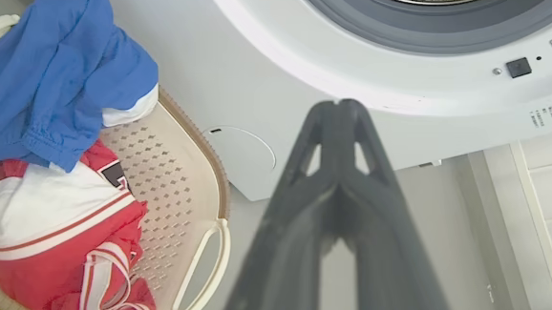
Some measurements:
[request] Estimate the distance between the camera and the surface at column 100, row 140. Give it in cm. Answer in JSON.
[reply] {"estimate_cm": 56.0}
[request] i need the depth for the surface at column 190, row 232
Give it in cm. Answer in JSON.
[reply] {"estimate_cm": 57.1}
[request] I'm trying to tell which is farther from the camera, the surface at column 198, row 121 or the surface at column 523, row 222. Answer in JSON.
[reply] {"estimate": "surface at column 523, row 222"}
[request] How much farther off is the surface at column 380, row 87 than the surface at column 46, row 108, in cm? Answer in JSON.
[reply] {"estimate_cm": 9.7}
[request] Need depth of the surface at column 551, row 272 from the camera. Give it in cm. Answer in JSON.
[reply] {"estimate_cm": 189.6}
